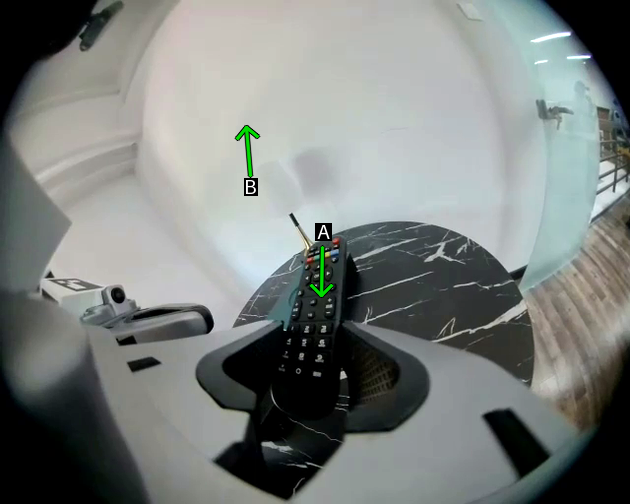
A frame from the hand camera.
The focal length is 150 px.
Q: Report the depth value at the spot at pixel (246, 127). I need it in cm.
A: ~47.3 centimeters
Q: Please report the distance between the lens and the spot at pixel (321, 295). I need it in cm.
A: ~11.7 centimeters
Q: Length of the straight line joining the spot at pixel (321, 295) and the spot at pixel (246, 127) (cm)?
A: ~70.2 centimeters
